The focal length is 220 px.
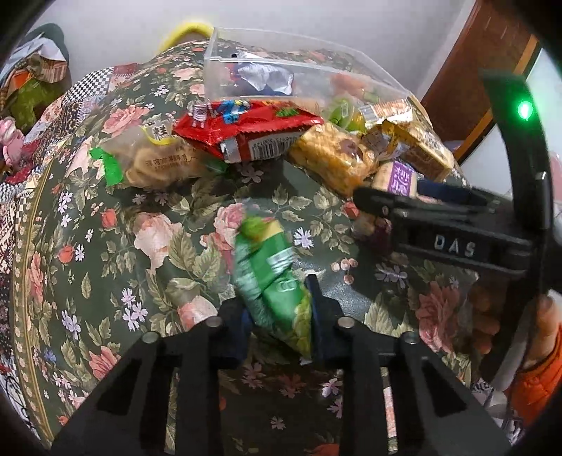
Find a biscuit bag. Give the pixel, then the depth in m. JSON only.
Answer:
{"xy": [158, 161], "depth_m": 0.124}

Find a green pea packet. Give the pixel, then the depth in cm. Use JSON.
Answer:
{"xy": [270, 277], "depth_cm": 9.3}

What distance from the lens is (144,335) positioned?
0.205 feet

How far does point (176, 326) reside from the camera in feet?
0.374

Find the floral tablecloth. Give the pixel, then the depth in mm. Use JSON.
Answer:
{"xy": [116, 253], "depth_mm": 122}

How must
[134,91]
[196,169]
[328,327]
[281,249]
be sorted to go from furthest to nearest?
[134,91] > [196,169] > [281,249] > [328,327]

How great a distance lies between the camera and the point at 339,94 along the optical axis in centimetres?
20.6

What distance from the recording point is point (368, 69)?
26.6 cm

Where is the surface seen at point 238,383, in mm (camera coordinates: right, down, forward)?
(-25, 90, 98)

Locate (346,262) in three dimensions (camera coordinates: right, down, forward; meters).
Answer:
(0.042, 0.024, 0.137)

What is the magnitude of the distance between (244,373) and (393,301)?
0.335ft

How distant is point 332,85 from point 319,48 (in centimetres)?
15.9

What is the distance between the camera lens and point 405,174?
0.582ft

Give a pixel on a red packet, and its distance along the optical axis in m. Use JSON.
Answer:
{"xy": [246, 130], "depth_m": 0.113}

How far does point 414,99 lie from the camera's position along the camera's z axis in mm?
399

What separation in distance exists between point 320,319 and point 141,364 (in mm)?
72

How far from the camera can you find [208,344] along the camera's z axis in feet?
0.212

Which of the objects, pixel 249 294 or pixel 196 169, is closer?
pixel 249 294

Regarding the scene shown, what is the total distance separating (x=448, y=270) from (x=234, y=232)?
0.582 feet

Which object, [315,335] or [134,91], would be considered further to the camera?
[134,91]

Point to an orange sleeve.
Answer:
(537, 368)

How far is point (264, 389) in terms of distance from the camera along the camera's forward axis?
96 mm
